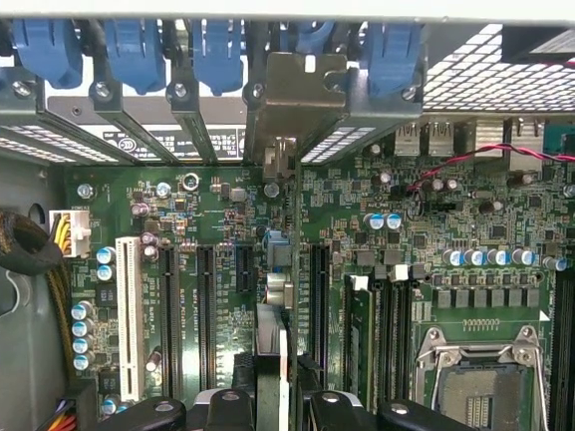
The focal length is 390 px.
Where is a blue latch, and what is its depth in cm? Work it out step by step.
Location: (217, 45)
Opposite edges: (193, 57), (240, 56)
Apparent size = sqrt((240 - 193)**2 + (57 - 56)**2) = 47 px
Real size ~ 1.1 cm
Depth = focal length * real size / apparent size = 390 * 1.1 / 47 = 9.1 cm
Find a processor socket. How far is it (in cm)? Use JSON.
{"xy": [480, 383], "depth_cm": 22.5}
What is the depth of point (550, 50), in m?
0.083
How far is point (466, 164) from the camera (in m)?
0.216
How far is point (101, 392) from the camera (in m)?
0.213
